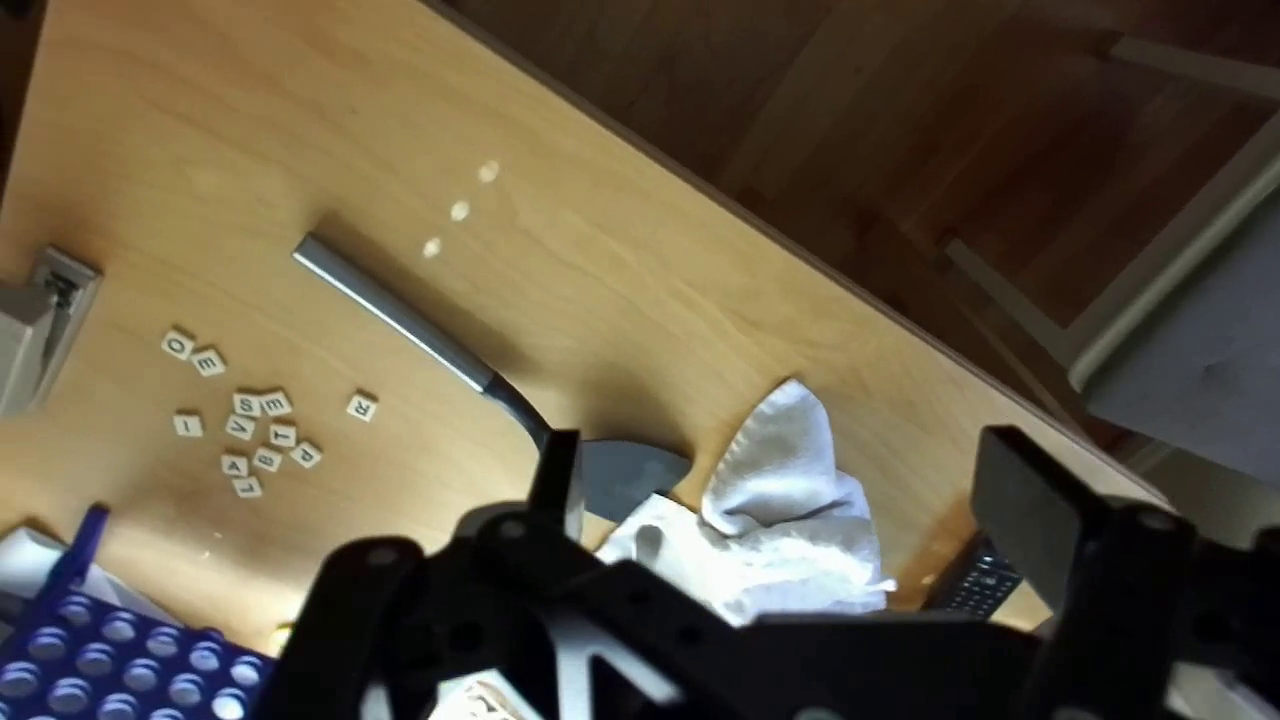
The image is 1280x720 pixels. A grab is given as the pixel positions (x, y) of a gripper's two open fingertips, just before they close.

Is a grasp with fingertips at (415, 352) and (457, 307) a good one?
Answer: Yes

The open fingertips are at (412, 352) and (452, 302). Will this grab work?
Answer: Yes

